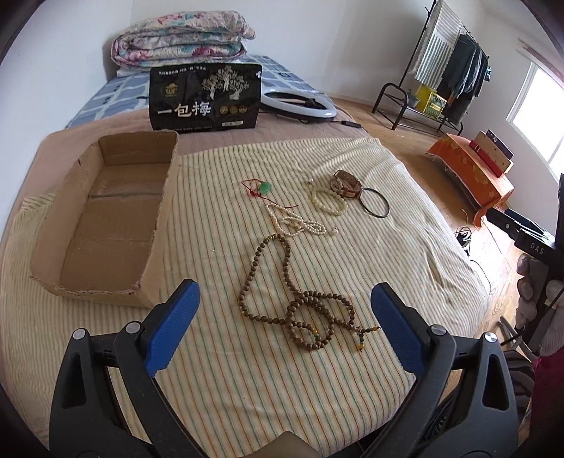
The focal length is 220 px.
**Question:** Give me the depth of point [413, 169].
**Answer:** The depth is 49.0 inches.

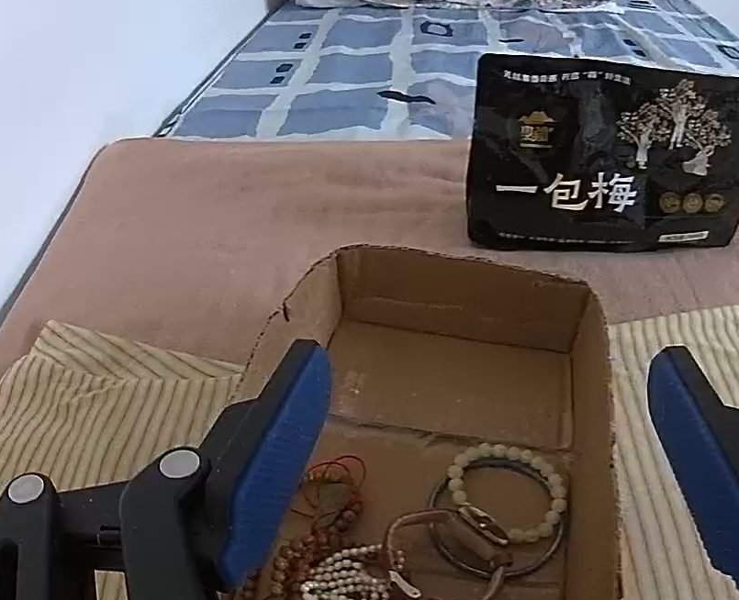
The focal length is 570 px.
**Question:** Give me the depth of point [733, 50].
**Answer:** The depth is 33.7 inches.

